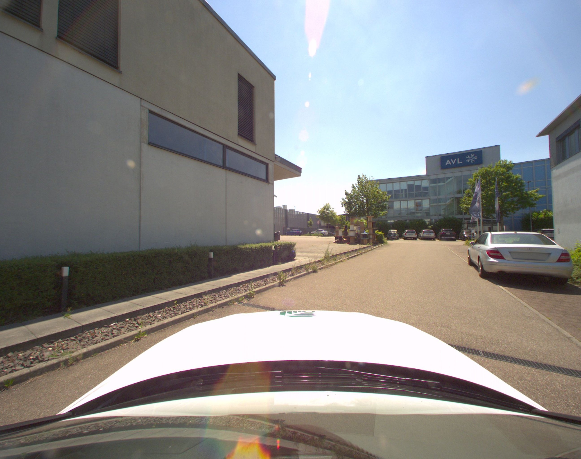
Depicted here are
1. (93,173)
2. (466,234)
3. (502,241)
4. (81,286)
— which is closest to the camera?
(81,286)

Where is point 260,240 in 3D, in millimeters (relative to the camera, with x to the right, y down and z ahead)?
(-1552, 564, 9838)

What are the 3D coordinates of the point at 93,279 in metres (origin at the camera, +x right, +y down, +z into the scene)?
(-3.64, 0.91, 3.93)

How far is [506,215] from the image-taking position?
29059 millimetres

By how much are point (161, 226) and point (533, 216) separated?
43881 mm

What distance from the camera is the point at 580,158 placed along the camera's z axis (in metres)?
13.4

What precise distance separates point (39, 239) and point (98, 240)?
0.89 meters

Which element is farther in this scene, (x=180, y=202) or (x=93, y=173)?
(x=180, y=202)

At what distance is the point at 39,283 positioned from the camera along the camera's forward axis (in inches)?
135

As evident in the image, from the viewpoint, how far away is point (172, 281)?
17.2 ft

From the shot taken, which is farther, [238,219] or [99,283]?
[238,219]

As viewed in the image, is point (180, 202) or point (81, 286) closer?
point (81, 286)

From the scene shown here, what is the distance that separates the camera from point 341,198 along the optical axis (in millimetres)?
37306

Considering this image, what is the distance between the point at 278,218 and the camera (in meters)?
73.3

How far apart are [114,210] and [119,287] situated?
2037 mm

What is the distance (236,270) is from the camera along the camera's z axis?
23.9 ft

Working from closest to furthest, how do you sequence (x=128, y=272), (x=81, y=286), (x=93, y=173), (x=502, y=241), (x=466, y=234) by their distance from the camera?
1. (x=81, y=286)
2. (x=128, y=272)
3. (x=93, y=173)
4. (x=502, y=241)
5. (x=466, y=234)

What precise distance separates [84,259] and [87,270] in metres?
0.29

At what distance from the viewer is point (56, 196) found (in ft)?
14.4

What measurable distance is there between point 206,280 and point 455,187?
44.3 m

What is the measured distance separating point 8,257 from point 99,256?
1271 millimetres

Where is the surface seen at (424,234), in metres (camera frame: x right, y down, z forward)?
(18.45, 0.94, 30.85)

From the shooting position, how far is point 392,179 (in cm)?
4184
